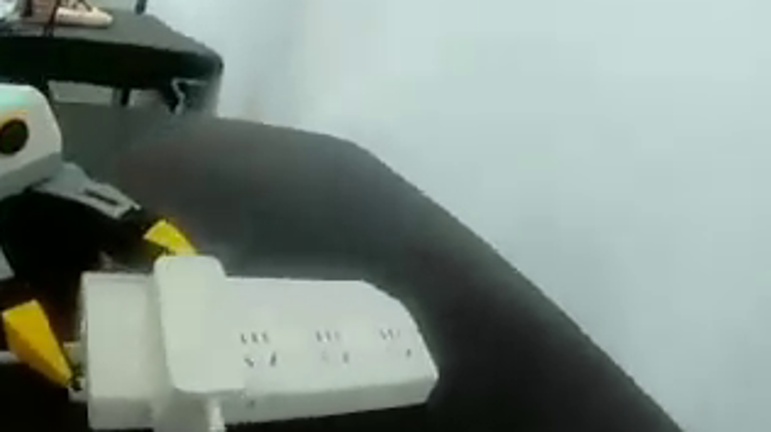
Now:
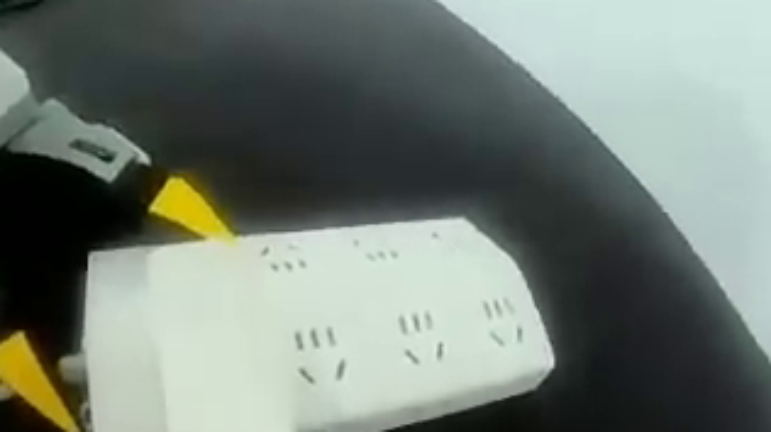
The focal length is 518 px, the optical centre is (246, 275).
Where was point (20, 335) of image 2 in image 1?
[35, 303]
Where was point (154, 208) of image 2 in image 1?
[148, 236]
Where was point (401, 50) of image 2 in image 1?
[331, 184]
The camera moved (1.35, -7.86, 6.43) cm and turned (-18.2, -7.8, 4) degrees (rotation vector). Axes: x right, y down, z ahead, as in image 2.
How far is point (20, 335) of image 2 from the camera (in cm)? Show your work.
Match in image 1: (35, 303)
Lens distortion: too large to triangulate
Depth by eye: about 17.9 cm
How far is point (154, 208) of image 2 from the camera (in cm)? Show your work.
Match in image 1: (148, 236)
Lens distortion: small
Without the rotation = (148, 236) rotated by (18.2, 7.8, -4) degrees = (207, 68)
Shift in y = 68 - 208 = -140 px
Pixels from centre = 68 - 275 = -207 px
Depth = (focal length * move down - pixels from centre * move ahead) / shift = (518 * (-7.86) - (-207) * 6.43) / (-140) = (-4071.48 - (-1331.01)) / (-140) = -2740.47 / (-140) = 19.6 cm
